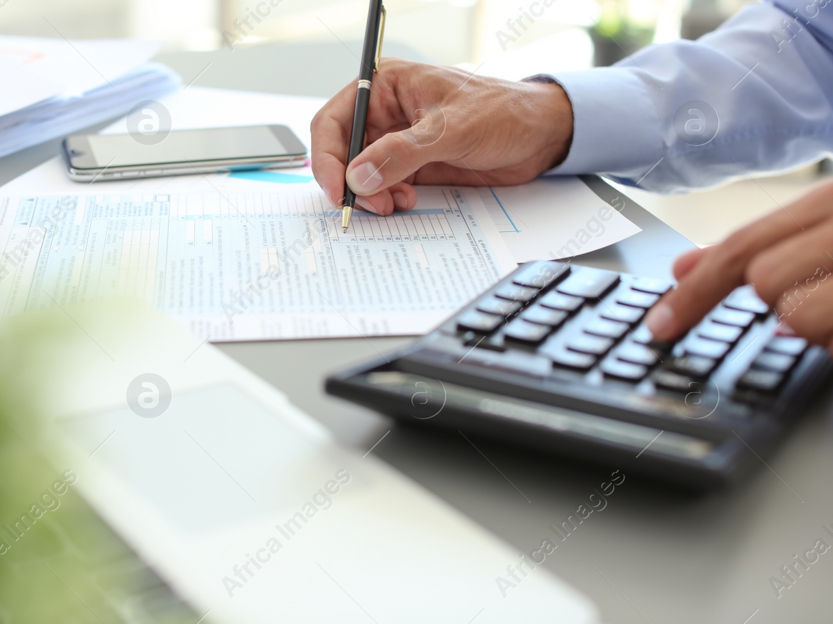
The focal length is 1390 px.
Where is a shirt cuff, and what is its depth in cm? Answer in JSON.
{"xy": [609, 121], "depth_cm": 72.5}
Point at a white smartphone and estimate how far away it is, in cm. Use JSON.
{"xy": [180, 153], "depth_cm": 74.3}
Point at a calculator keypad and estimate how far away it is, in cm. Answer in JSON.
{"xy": [617, 334], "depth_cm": 51.6}
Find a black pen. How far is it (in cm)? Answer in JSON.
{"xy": [363, 91], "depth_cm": 70.9}
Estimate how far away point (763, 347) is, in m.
0.514
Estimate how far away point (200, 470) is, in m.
0.481
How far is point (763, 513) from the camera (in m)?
0.470
